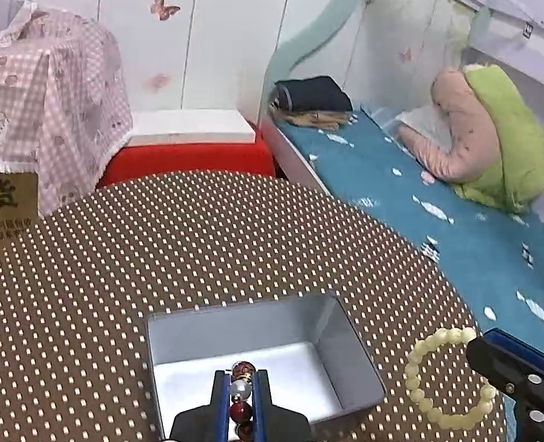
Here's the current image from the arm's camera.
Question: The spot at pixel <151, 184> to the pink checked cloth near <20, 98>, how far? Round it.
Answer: 55 cm

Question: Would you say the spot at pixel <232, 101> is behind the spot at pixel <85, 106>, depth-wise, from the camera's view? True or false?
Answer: true

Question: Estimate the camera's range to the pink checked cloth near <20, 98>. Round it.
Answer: 69 cm

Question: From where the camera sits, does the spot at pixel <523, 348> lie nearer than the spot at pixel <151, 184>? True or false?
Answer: true

